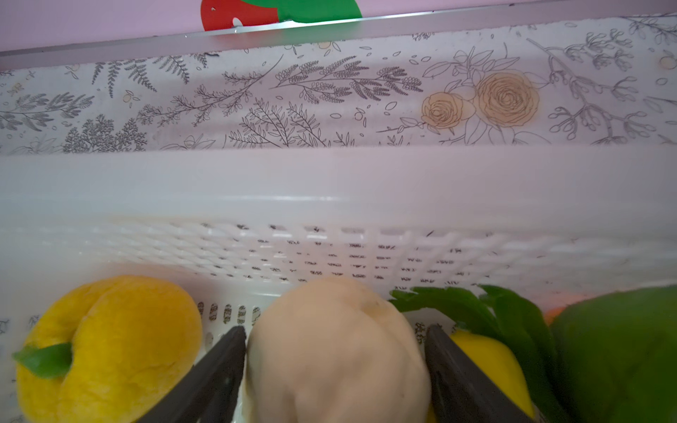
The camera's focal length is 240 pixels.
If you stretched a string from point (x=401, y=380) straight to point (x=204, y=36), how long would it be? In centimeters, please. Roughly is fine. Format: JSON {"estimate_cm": 29}
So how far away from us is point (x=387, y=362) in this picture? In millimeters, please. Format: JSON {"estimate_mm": 76}
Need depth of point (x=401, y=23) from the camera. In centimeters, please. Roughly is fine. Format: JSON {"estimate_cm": 20}
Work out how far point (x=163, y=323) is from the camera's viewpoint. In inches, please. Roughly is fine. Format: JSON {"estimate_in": 4}
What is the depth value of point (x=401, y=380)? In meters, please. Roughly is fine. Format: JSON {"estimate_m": 0.08}
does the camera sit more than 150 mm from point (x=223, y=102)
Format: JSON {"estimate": true}
